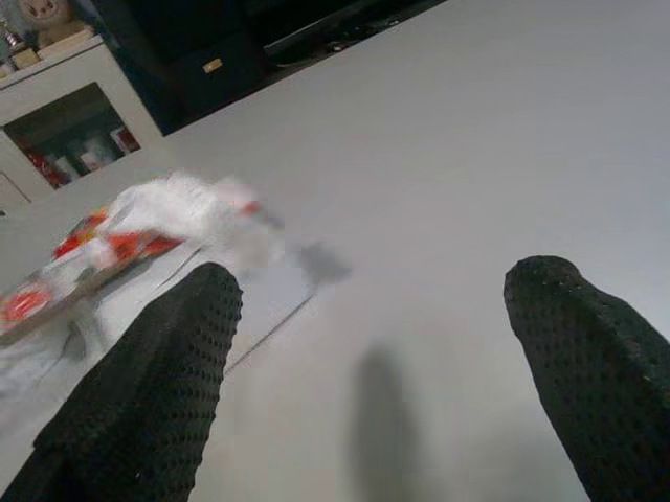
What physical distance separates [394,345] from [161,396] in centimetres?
12.5

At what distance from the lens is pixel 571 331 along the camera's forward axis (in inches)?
2.92

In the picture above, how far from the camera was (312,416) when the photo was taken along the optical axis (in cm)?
16.4

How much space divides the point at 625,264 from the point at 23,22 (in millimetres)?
1401

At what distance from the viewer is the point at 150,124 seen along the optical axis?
107.8 centimetres

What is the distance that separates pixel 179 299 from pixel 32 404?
0.234 m

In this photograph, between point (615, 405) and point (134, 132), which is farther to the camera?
point (134, 132)

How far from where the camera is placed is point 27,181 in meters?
1.028

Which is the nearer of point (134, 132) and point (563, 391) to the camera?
point (563, 391)

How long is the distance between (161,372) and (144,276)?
20.5 centimetres

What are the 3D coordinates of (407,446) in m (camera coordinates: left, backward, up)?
(-0.025, -0.140, -0.063)

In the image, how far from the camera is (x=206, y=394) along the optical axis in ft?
0.258

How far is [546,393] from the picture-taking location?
83mm

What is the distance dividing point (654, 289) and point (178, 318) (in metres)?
0.162

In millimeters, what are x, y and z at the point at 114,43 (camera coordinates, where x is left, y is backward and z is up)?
(564, -1090, 556)

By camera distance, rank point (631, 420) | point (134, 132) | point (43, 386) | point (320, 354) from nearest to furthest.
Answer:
1. point (631, 420)
2. point (320, 354)
3. point (43, 386)
4. point (134, 132)

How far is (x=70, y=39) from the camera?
39.88 inches

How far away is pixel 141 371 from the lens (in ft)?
0.204

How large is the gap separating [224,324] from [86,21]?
1347 millimetres

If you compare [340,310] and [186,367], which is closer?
[186,367]

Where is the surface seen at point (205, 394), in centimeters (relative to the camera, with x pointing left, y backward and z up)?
(2.4, -7.9, -2.6)

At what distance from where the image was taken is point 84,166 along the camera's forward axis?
111.5cm

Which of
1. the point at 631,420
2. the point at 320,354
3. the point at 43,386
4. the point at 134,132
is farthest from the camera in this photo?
the point at 134,132
